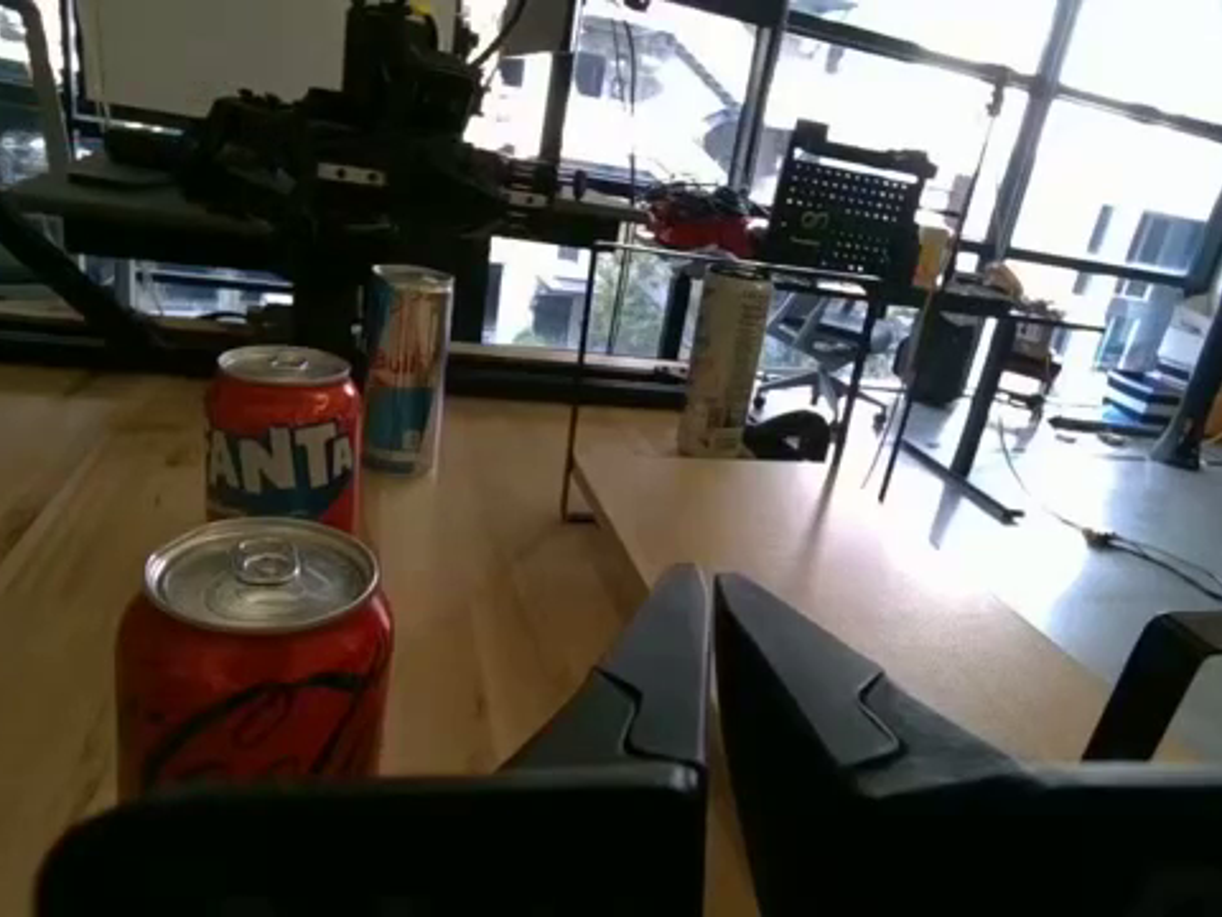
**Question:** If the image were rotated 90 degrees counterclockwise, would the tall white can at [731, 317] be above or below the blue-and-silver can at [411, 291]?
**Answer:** above

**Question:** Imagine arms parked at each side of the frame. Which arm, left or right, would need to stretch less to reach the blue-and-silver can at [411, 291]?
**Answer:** left

